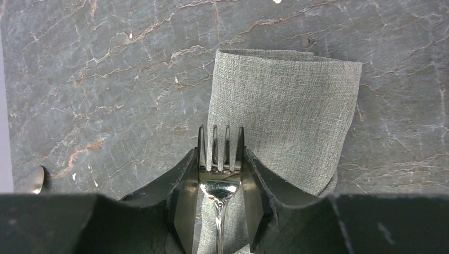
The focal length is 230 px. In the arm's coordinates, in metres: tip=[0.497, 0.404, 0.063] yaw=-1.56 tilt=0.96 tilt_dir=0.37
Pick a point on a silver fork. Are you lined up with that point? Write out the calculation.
Silver fork: at (218, 179)
Spot straight below the gripper: (227, 151)
Gap right in the picture ≈ -0.001 m
Gap up in the picture ≈ -0.017 m
Picture right, in the arm's axes = (cos(yaw), sin(yaw)) = (cos(-1.56), sin(-1.56)) = (0.011, -1.000)
Picture up, in the arm's axes = (-sin(yaw), cos(yaw)) = (1.000, 0.011)
Move = gap right × picture right + gap up × picture up = -0.001 × (0.011, -1.000) + (-0.017) × (1.000, 0.011) = (-0.017, 0.001) m
Target = tip + move = (0.497, 0.404) + (-0.017, 0.001) = (0.480, 0.405) m
Length of the move = √((-0.017)² + 0.001²) = 0.017 m
Lined up (within 0.02 m)? 0.017 < 0.02, so yes
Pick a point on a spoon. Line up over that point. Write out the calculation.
Spoon: at (36, 177)
Spot straight below the gripper: (227, 151)
Gap right in the picture ≈ -0.353 m
Gap up in the picture ≈ -0.062 m
Picture right, in the arm's axes = (cos(yaw), sin(yaw)) = (cos(-1.56), sin(-1.56)) = (0.011, -1.000)
Picture up, in the arm's axes = (-sin(yaw), cos(yaw)) = (1.000, 0.011)
Move = gap right × picture right + gap up × picture up = -0.353 × (0.011, -1.000) + (-0.062) × (1.000, 0.011) = (-0.066, 0.352) m
Target = tip + move = (0.497, 0.404) + (-0.066, 0.352) = (0.431, 0.756) m
Length of the move = √((-0.066)² + 0.352²) = 0.358 m
Lined up to begin with (within 0.02 m)? 0.358 ≥ 0.02, so no
